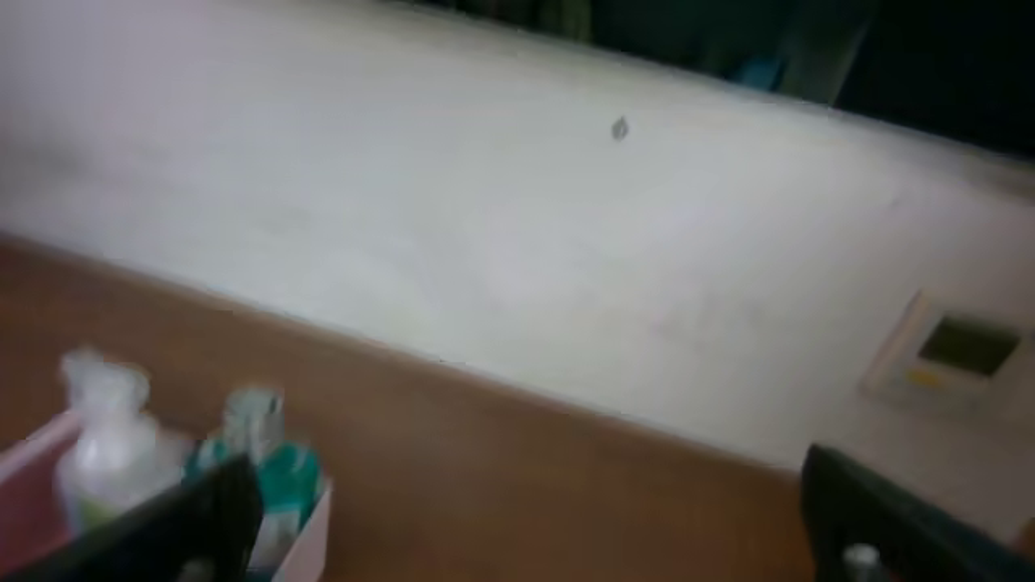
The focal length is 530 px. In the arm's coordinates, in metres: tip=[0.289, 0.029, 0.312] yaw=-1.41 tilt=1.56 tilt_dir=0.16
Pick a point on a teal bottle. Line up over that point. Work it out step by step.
Teal bottle: pixel (285, 461)
Going straight down, the gripper lands: below the picture
Gap right in the picture ≈ -0.101 m
Gap up in the picture ≈ 0.173 m
Picture right, in the arm's axes = (cos(yaw), sin(yaw)) = (cos(-1.41), sin(-1.41)) = (0.160, -0.987)
Picture up, in the arm's axes = (-sin(yaw), cos(yaw)) = (0.987, 0.160)
Move = gap right × picture right + gap up × picture up = -0.101 × (0.160, -0.987) + 0.173 × (0.987, 0.160) = (0.155, 0.127) m
Goal = tip + move = (0.289, 0.029) + (0.155, 0.127) = (0.444, 0.156) m
Distance to move = √(0.155² + 0.127²) = 0.200 m
Lined up to begin with (within 0.02 m)? 0.200 ≥ 0.02, so no
